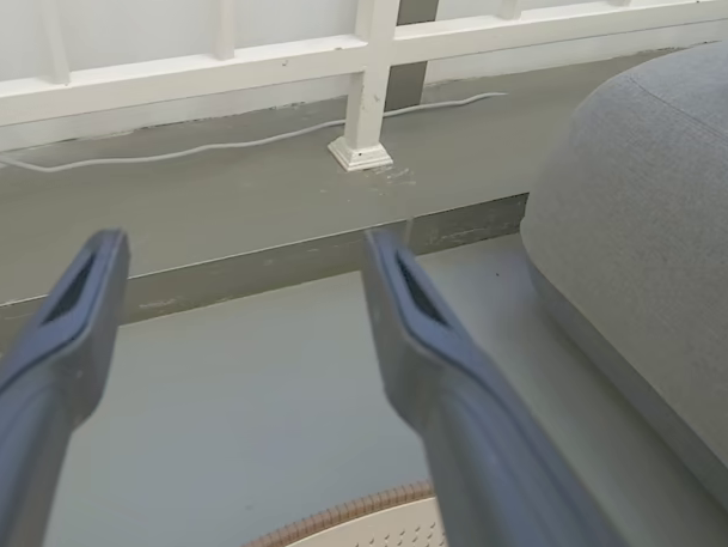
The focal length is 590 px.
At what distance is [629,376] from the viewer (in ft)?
2.090

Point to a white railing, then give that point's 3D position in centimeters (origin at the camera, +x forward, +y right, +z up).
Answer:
[368,43], at (74.0, 0.8, 29.3)

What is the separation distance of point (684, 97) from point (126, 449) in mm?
606

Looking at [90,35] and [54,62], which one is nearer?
[54,62]

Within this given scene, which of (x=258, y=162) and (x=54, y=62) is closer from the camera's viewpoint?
(x=54, y=62)

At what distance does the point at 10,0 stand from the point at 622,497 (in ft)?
3.092

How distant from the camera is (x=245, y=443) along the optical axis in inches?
23.74

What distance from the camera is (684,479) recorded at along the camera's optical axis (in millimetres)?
663

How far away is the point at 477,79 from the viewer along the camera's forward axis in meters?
1.119

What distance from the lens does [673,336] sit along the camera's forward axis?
0.563 metres

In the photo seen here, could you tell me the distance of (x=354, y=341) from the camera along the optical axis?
0.722 m

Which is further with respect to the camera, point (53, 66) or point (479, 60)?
point (479, 60)

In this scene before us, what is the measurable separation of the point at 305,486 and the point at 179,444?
13.2 cm

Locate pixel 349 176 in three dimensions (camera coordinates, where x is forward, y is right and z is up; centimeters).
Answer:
(84.2, -2.0, 13.9)

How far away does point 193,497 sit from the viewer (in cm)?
55.4

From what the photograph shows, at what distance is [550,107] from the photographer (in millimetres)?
1062

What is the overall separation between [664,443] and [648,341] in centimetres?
16.1

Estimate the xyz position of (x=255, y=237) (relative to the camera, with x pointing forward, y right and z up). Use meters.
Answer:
(0.723, -0.135, 0.045)
